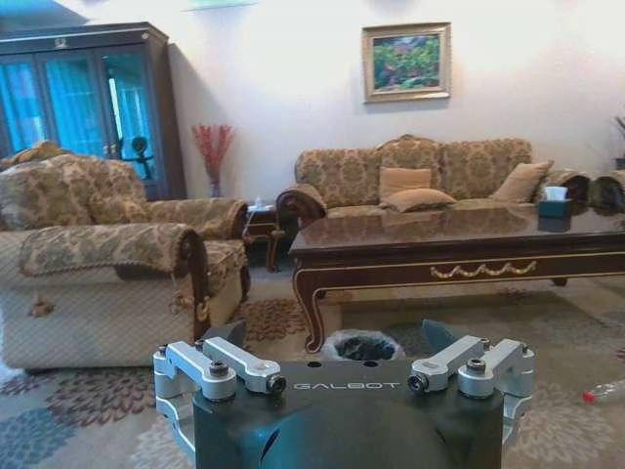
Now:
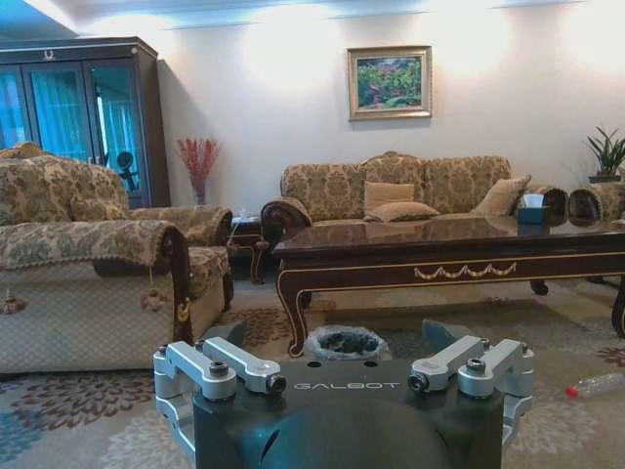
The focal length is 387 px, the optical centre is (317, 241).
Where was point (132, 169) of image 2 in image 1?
[147, 153]
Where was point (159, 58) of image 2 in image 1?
[170, 42]
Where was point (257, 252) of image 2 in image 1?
[272, 241]
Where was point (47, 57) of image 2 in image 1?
[59, 45]
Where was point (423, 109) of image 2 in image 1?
[441, 90]
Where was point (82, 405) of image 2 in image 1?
[110, 401]
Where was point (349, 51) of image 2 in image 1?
[364, 30]
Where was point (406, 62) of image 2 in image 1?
[424, 40]
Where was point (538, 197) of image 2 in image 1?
[560, 190]
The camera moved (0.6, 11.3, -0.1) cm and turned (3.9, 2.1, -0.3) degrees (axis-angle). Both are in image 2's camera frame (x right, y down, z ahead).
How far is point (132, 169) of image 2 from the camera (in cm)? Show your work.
In image 1: (147, 153)
Lens distortion: small
With the camera's turn undone = (147, 153) rotated by (-3.9, -2.1, 0.3) degrees = (133, 178)
Disparity in y = 178 − 169 = 9 px, too small to triangulate
Depth by eye ≈ 344.4 cm
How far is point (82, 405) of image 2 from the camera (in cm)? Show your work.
In image 1: (110, 401)
Lens distortion: small
With the camera's turn undone = (110, 401) rotated by (-3.9, -2.1, 0.3) degrees = (83, 435)
Disparity in y = 435 − 405 = 30 px
Pixels from centre = 435 − 241 = 194 px
Depth = (focal length × move down − pixels from centre × move ahead) / disparity = (387 × 11.3 − 194 × (-0.1)) / 30 = (4373.1 − (-19.4)) / 30 = 4392.5 / 30 = 146.4 cm
